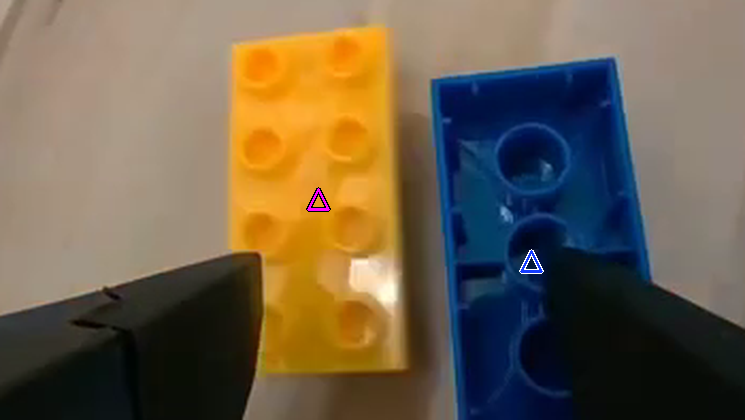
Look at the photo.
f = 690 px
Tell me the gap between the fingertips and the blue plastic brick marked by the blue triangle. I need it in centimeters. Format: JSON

{"value_cm": 2.2}

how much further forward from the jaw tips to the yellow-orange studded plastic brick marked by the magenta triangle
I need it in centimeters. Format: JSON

{"value_cm": 1.8}

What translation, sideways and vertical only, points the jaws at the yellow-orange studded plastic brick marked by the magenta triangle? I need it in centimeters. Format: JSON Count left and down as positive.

{"left_cm": 1.4, "down_cm": -0.7}

